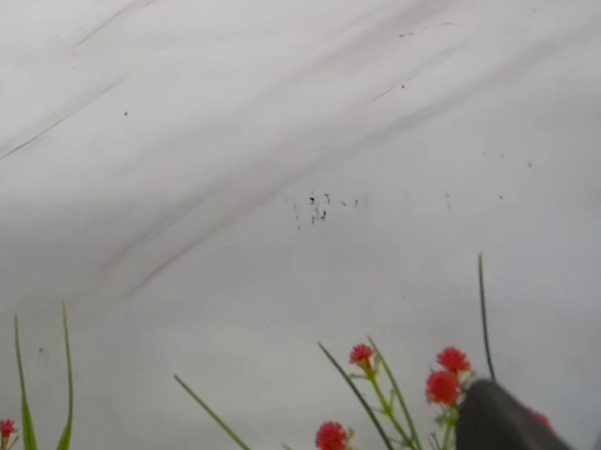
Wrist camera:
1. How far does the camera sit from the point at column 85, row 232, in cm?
35.5 cm
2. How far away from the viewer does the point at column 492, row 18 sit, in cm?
39.5 cm
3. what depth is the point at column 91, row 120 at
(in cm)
37.7 cm
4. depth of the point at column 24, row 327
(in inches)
13.3 in
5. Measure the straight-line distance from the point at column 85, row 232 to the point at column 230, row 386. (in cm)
12.4 cm
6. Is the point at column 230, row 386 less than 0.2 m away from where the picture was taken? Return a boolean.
false
